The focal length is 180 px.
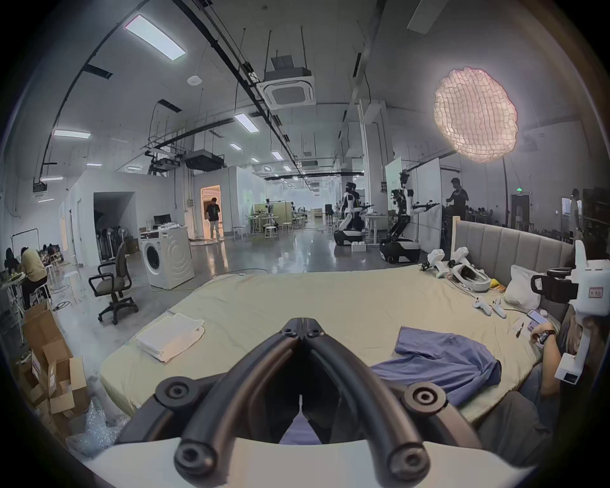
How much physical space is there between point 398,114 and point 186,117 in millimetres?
8500

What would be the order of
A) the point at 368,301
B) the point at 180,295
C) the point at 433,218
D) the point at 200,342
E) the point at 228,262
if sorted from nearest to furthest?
the point at 200,342
the point at 368,301
the point at 180,295
the point at 433,218
the point at 228,262

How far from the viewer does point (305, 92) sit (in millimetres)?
2609

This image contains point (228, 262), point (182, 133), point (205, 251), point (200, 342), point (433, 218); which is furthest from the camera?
point (182, 133)

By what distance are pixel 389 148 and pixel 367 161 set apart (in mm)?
1065

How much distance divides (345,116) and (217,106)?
15.846ft

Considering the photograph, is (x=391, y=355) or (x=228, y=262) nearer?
(x=391, y=355)

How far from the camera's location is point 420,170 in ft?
9.76

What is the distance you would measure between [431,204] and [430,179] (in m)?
0.57

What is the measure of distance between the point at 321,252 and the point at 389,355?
356.4 centimetres

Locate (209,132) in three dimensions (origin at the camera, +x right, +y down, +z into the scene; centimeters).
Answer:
(-416.7, -491.2, 613.1)

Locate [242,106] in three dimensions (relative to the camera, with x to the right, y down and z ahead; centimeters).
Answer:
(-216.1, -471.3, 473.4)

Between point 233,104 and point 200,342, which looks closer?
point 200,342

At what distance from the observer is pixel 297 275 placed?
126.0 cm

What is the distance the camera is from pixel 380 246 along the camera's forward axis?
9.903ft

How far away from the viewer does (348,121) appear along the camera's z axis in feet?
20.23

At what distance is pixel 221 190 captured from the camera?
6.96 m

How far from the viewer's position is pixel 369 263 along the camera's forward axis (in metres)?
2.96

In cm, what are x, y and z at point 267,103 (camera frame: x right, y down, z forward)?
(-77.0, -288.6, 288.0)

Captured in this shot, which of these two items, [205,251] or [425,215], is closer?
[425,215]

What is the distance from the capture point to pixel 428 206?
2.46 m

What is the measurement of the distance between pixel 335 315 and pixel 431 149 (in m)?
9.59

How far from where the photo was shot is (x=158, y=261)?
1946 mm
